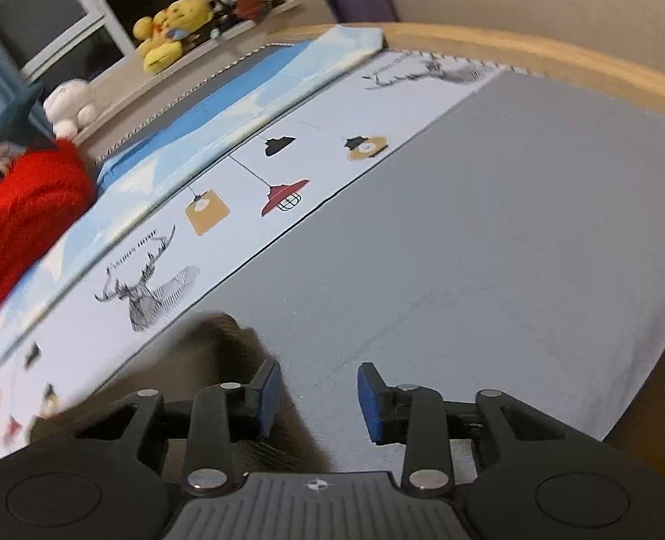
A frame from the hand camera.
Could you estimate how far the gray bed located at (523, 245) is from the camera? It's roughly 305 mm from the lens.
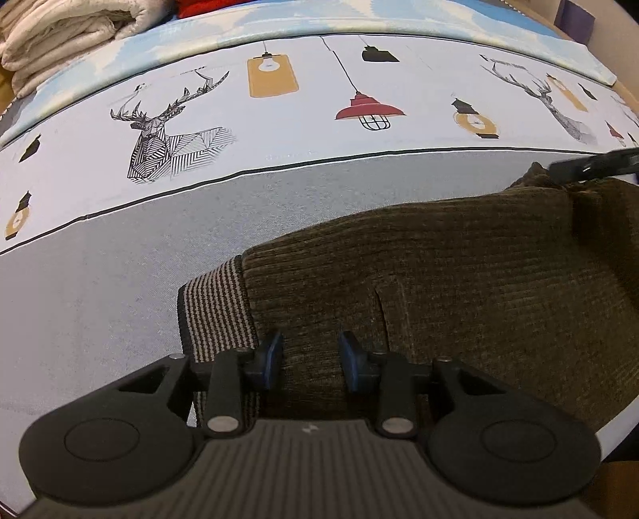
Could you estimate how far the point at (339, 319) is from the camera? It's roughly 136 mm from the lens.
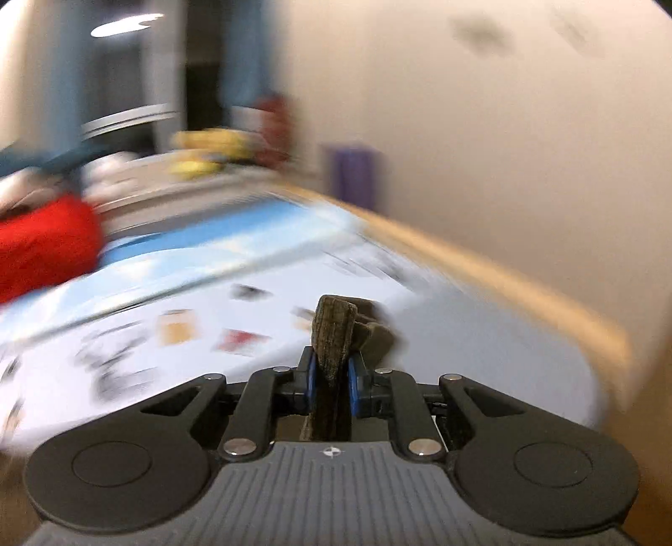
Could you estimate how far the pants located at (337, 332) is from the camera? It's roughly 114 mm from the lens.
